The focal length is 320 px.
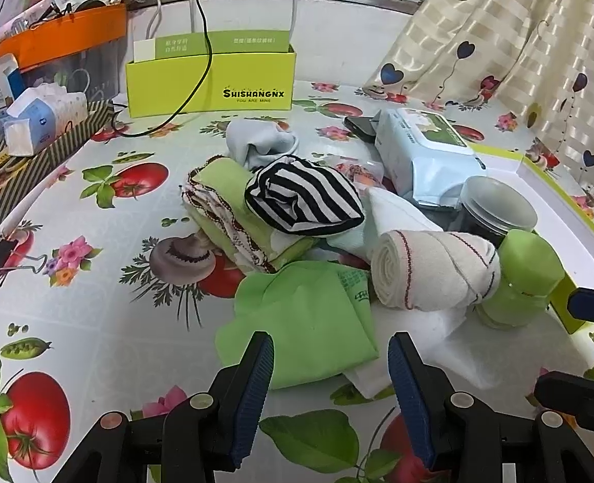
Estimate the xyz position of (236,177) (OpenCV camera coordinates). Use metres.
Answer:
(-0.044, -0.046, 0.222)

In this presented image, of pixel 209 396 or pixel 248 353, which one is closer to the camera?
pixel 209 396

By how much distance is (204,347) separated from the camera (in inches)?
6.48

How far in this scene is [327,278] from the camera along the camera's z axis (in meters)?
0.194

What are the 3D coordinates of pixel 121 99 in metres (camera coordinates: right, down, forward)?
(-0.358, -0.288, 0.515)

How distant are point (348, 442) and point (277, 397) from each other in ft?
0.141

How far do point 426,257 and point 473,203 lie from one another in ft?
0.234

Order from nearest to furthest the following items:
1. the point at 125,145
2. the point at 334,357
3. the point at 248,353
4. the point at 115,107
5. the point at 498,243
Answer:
the point at 248,353, the point at 334,357, the point at 498,243, the point at 125,145, the point at 115,107

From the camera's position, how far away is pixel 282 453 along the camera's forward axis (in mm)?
124

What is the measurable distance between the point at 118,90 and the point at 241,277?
0.605m

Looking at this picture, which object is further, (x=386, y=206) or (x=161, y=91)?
(x=161, y=91)

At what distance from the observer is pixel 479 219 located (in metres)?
0.195

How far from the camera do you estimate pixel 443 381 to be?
0.082 m

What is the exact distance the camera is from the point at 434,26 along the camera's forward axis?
449 mm

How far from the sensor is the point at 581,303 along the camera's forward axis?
11.9cm

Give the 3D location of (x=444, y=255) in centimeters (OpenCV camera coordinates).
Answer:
(8.5, 0.7, 16.8)

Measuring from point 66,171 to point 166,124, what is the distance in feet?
0.463

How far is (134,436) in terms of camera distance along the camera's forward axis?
0.216 ft

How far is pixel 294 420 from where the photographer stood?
0.450 ft

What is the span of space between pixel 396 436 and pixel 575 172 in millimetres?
887

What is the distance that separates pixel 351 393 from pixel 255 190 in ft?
0.426

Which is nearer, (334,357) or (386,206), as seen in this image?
(334,357)

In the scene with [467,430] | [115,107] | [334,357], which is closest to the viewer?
[467,430]
